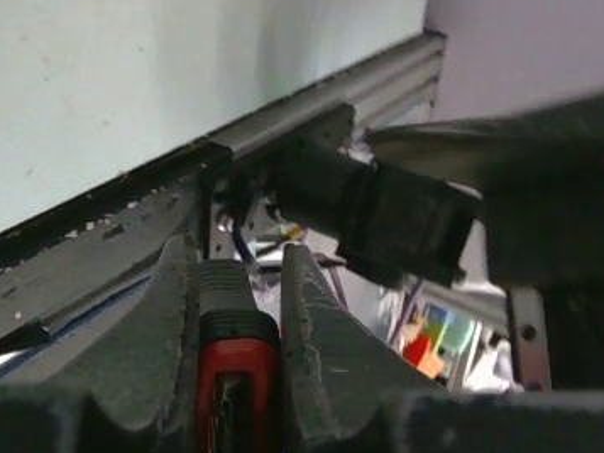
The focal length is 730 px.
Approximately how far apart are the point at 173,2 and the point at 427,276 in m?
0.241

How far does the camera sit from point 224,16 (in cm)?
44.6

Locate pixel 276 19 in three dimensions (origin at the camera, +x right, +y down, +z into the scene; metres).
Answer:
(-0.018, -0.145, 0.498)

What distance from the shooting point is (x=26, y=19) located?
320mm

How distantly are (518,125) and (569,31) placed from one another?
1.752 feet

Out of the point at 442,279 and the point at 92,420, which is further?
the point at 442,279

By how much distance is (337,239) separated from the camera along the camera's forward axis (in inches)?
20.72

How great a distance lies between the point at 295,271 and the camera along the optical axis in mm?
120

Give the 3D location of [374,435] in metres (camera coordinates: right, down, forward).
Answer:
(0.004, 0.011, 0.041)

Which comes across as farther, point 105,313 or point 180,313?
point 105,313

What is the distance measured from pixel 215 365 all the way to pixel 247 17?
0.403m

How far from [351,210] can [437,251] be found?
6.6cm

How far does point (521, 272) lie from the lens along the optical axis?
0.260 meters

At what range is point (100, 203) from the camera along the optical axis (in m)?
0.415

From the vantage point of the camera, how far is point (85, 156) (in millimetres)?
386

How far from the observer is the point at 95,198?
0.412m

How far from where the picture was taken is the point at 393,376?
8.2cm

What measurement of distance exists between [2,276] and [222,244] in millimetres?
184

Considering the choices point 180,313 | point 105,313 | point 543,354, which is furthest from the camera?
point 105,313

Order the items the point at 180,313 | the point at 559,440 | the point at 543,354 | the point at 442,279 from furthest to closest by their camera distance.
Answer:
the point at 442,279 → the point at 543,354 → the point at 180,313 → the point at 559,440

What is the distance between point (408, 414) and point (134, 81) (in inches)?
15.23

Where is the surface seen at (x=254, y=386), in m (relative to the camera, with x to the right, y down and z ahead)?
(-0.007, 0.021, 0.099)

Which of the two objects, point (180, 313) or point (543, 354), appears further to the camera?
point (543, 354)
